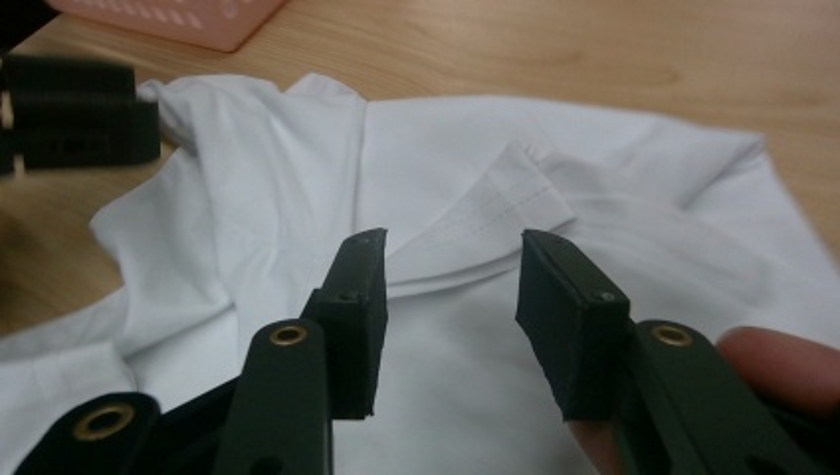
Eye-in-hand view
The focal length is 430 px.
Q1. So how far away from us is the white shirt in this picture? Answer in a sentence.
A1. It's roughly 6.9 inches from the lens.

